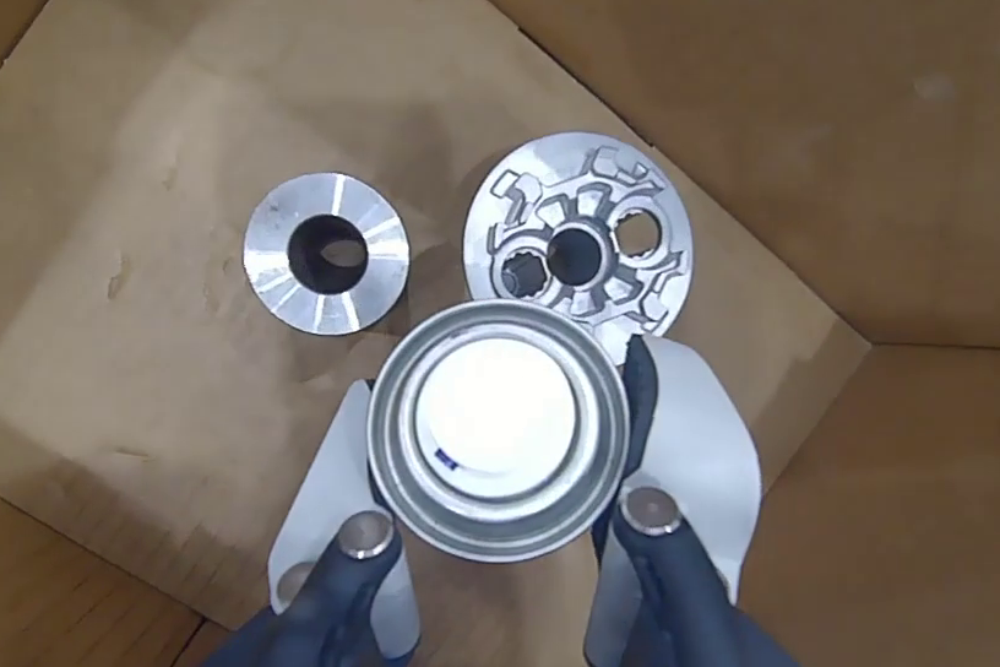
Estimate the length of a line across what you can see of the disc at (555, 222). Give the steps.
Real span ≈ 6.9 cm
Opposite edges: (478, 190), (690, 280)
Span in pixels = √((690 − 478)² + (280 − 190)²) = 230 px
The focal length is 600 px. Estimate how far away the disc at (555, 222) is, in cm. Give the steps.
Distance from the camera = focal length × real span ÷ span in pixels = 600 × 6.9 ÷ 230 = 18.0 cm
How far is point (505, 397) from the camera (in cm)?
10.1
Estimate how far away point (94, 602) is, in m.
0.172
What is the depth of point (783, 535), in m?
0.203
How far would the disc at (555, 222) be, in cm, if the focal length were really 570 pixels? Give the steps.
Distance from the camera = focal length × real span ÷ span in pixels = 570 × 6.9 ÷ 230 = 17.1 cm
